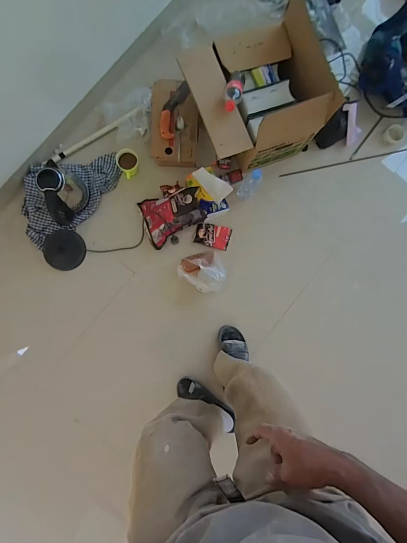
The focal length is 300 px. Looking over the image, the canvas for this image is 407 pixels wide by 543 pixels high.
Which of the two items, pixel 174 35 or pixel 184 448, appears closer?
pixel 184 448

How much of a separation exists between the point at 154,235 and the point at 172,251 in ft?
0.345

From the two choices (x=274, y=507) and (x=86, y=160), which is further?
(x=86, y=160)

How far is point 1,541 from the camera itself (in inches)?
47.20

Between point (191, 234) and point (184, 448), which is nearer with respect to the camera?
point (184, 448)

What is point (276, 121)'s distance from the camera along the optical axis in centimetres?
98.6

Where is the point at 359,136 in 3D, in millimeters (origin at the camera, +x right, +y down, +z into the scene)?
(725, -626, 1398)

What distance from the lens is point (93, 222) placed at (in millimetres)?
1199

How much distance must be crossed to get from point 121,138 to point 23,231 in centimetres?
52.5

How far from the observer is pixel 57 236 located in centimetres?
118.5

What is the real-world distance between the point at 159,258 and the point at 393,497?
998 mm

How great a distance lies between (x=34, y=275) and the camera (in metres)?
1.188

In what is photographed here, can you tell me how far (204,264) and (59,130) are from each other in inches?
31.02

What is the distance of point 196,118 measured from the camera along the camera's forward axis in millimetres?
1176

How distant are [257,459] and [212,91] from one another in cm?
107.7

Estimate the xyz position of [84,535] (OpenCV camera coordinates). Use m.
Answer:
(-0.485, 1.082, 1.234)

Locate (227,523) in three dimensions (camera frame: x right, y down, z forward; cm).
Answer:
(3.3, 34.1, 40.7)

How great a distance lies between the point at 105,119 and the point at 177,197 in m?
0.445

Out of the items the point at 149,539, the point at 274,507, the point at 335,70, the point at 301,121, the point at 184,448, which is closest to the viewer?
the point at 274,507

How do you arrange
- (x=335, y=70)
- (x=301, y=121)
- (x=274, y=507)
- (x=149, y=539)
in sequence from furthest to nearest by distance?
(x=335, y=70) → (x=301, y=121) → (x=149, y=539) → (x=274, y=507)

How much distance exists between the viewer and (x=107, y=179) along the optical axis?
1.200 m

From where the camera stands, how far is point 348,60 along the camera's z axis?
1267 mm

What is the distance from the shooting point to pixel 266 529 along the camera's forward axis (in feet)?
1.254
